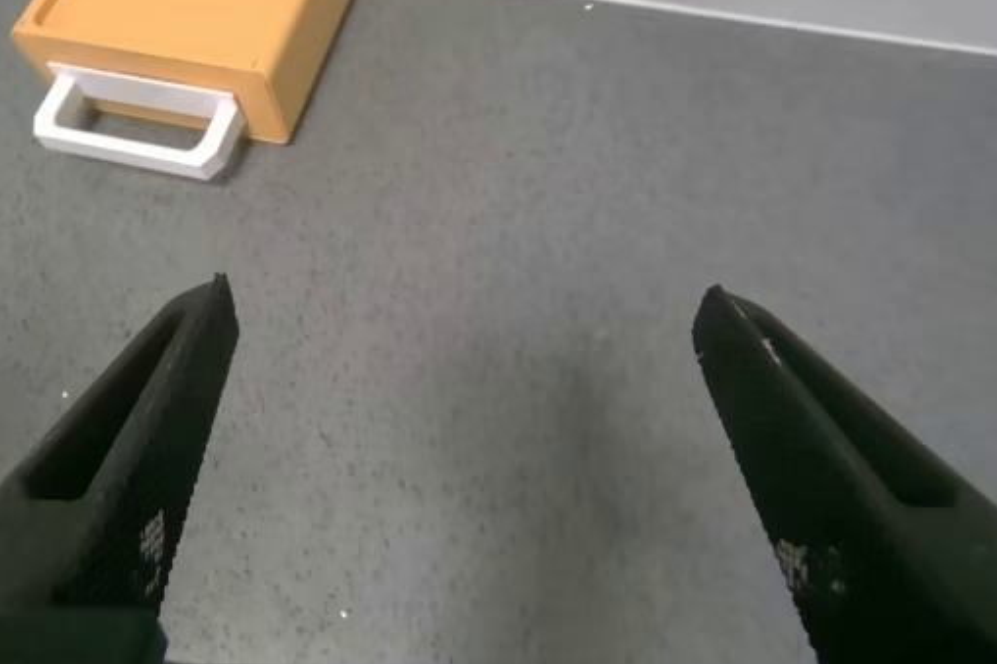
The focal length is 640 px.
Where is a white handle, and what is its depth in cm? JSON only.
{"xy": [79, 83], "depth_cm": 47.5}
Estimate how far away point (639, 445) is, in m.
0.38
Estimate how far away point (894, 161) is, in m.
0.45
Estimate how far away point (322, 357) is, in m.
0.42
